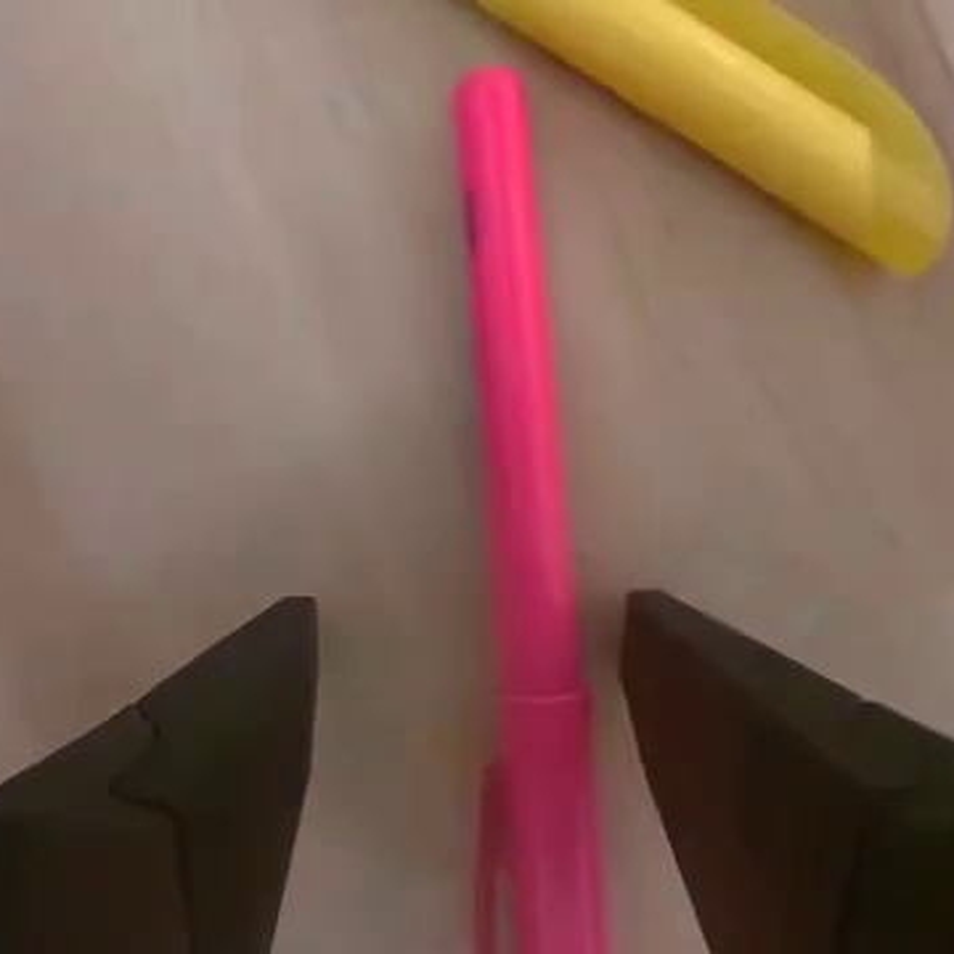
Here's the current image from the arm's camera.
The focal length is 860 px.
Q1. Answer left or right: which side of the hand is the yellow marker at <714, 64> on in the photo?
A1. right

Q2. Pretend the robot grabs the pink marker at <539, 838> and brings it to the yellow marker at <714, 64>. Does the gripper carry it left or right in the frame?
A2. right

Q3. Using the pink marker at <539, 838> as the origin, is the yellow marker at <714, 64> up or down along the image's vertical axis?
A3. up

